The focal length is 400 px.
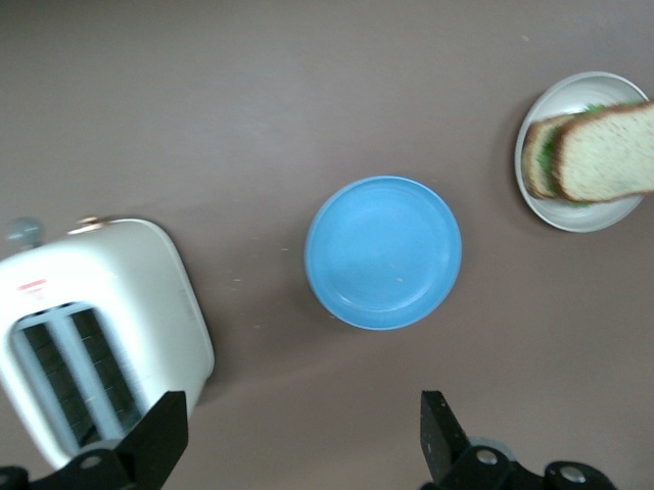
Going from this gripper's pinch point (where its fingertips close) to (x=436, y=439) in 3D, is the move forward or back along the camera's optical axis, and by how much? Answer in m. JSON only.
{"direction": "back", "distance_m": 0.040}

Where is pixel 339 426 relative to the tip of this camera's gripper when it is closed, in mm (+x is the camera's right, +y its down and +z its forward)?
(24, 192, 401)

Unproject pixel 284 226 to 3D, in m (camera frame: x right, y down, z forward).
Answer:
(-0.058, -0.029, 0.504)

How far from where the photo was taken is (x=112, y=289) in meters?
0.339

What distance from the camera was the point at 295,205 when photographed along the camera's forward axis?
50.1 centimetres

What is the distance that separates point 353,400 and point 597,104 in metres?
0.516

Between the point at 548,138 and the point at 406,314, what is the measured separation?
0.288 m

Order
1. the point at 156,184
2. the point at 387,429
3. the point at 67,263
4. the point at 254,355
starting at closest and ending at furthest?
the point at 67,263 → the point at 156,184 → the point at 254,355 → the point at 387,429

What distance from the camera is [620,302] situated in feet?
1.893

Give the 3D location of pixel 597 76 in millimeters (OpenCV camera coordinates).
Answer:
(334, -217, 492)

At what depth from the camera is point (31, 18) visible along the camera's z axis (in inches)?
17.02

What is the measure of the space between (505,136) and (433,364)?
32.7cm

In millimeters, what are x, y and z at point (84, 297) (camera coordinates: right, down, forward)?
(-210, 41, 335)

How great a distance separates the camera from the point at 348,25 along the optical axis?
1.533ft

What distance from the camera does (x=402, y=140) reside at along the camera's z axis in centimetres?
50.0

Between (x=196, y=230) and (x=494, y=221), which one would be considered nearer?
(x=196, y=230)

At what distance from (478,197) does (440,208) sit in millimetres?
66

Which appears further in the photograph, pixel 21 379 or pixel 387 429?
pixel 387 429

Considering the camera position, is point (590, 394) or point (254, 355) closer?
point (254, 355)

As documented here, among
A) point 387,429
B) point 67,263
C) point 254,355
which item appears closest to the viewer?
point 67,263

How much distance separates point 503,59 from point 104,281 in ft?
1.689

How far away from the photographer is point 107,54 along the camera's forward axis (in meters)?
0.446

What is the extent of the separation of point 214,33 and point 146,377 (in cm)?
38.0

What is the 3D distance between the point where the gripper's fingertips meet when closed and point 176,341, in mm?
281

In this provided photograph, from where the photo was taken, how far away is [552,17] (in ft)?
1.614

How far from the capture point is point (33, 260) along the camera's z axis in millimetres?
326

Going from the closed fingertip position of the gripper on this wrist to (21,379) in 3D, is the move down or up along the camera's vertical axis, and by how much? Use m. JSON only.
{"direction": "down", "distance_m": 0.050}
